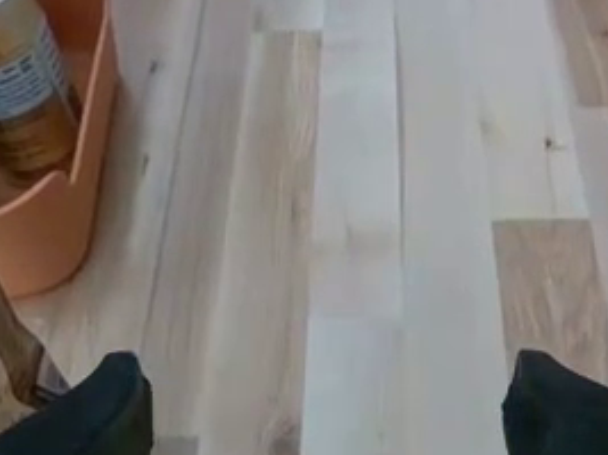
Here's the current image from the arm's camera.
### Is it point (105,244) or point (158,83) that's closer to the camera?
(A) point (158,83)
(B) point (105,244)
(B) point (105,244)

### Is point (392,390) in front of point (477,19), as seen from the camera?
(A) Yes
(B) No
(A) Yes

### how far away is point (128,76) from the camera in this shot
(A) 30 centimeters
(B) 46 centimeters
(B) 46 centimeters

